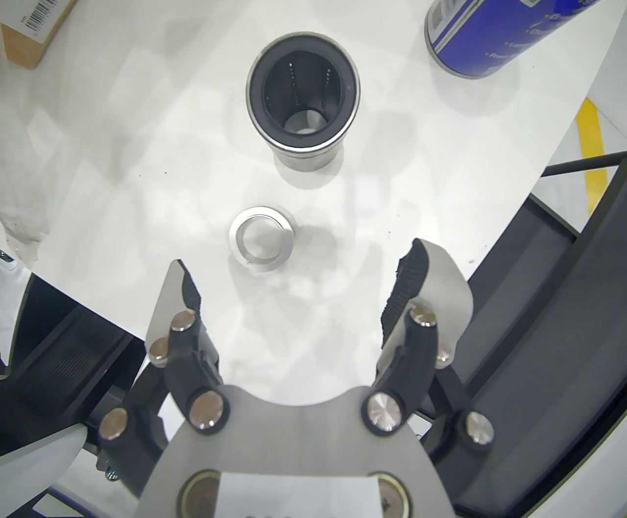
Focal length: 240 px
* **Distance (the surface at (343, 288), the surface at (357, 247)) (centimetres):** 3.5
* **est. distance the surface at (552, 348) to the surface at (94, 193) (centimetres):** 70.9
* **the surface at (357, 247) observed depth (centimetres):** 18.3
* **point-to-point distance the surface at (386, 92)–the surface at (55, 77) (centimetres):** 26.0
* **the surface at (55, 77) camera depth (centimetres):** 16.9
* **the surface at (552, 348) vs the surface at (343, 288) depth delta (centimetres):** 20.3
